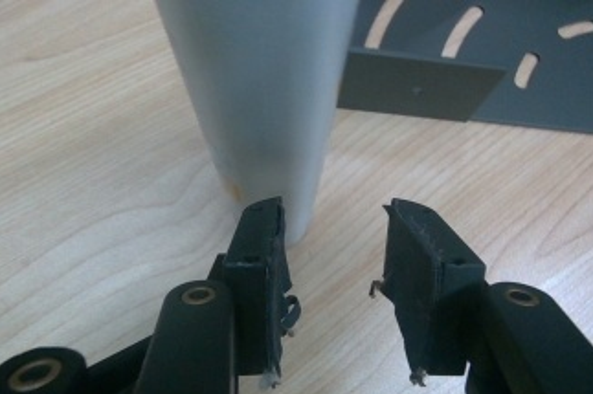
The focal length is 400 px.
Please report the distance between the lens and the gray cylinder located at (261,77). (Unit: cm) 7.2 cm
